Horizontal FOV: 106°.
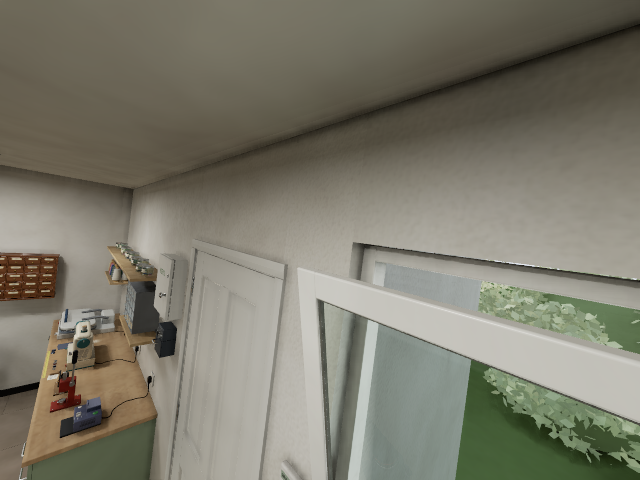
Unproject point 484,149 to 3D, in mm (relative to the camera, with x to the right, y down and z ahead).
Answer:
(290, -160, 429)

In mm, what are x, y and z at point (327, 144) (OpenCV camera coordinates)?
(22, -278, 709)

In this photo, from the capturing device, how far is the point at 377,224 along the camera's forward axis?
22.44 inches

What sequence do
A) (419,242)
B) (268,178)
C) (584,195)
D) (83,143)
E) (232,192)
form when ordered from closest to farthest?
(584,195), (419,242), (268,178), (232,192), (83,143)

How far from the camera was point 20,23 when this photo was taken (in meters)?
0.46

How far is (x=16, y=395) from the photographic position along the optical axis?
268.3 centimetres

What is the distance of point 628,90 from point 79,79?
1.10 m

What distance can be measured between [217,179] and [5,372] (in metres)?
3.65

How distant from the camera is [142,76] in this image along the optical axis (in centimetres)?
58.0

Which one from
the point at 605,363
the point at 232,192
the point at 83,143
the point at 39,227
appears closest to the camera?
the point at 605,363

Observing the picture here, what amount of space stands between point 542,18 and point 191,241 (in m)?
1.60

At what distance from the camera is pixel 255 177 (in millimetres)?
989

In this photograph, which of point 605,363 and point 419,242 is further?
point 419,242

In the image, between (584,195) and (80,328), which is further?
(80,328)

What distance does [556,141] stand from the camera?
364 millimetres

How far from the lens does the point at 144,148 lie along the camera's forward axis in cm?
120.8

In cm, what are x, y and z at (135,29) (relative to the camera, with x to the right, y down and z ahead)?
(-33.0, -37.6, 43.5)

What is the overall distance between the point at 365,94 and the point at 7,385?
454.0cm

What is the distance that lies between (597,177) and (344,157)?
1.551ft

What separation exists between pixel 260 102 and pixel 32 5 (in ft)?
1.31

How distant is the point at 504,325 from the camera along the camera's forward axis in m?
0.24

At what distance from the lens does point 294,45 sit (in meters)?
0.43

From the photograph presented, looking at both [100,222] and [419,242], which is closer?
[419,242]
